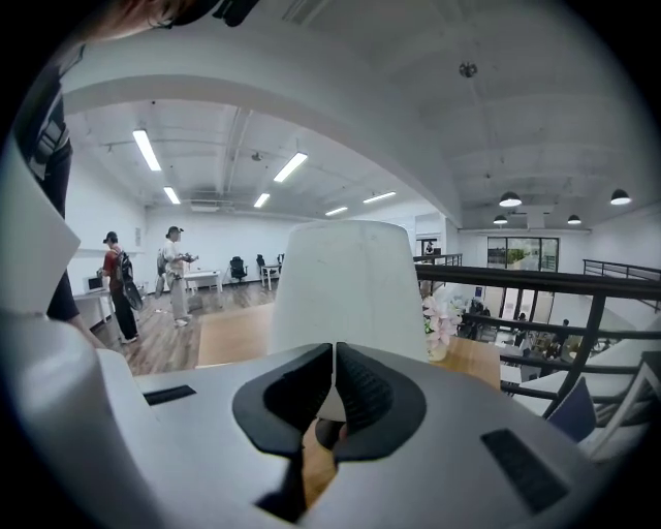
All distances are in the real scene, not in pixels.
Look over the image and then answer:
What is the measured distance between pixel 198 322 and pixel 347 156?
16.358ft

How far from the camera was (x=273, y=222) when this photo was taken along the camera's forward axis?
5.99 metres

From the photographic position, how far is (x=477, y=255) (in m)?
4.96

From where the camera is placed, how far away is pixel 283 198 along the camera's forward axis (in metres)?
5.75

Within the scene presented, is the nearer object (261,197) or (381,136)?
(381,136)

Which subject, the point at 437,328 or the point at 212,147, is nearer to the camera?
the point at 437,328

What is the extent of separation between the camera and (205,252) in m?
4.74

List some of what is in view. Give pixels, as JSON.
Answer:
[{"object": "white ceiling", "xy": [413, 124]}]

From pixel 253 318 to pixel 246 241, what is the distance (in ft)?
18.66

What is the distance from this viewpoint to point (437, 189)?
2747 millimetres

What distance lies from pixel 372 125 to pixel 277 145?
8.831 feet

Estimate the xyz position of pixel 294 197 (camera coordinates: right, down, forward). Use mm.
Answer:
(-1520, -2726, 5834)

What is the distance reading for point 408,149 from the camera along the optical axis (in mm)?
1840

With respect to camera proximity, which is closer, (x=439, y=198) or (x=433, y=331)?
(x=433, y=331)

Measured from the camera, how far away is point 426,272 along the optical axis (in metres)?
0.75

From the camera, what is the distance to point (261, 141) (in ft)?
8.96

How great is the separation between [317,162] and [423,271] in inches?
170.29

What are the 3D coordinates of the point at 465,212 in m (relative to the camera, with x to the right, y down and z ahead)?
(5.155, -2.111, 4.857)
